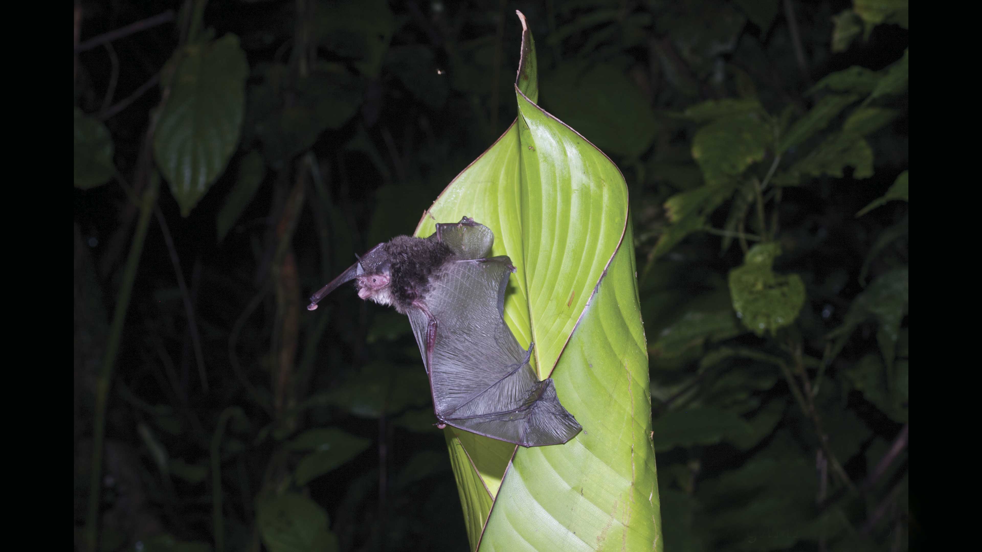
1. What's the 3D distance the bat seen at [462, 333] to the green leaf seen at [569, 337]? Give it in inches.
Around 1.7 inches.
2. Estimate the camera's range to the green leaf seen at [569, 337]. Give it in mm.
It's roughly 209 millimetres from the lens.
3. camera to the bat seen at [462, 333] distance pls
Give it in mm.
About 236 millimetres.
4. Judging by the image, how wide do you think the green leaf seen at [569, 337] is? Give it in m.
Close to 0.071 metres.
